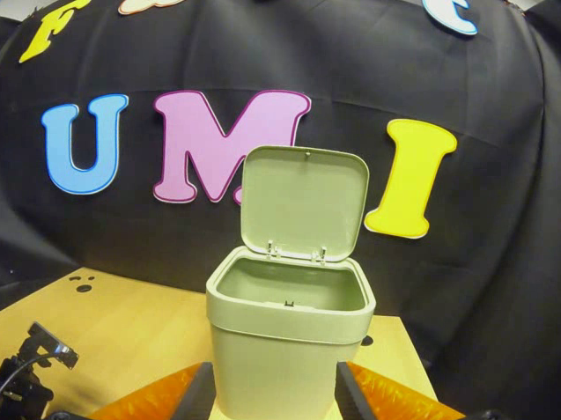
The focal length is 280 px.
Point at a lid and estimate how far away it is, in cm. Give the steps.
Position in the image: (305, 183)
Edge pixels: (241, 196), (362, 209)
Apparent size = sqrt((362 - 241)^2 + (209 - 196)^2) = 122 px
True size ≈ 19.5 cm
Depth = focal length * true size / apparent size = 280 * 19.5 / 122 = 44.8 cm
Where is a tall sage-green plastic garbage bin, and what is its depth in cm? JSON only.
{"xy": [289, 295], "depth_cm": 51.9}
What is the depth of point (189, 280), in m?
0.80
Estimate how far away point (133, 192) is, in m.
0.64
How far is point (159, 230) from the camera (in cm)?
69.7
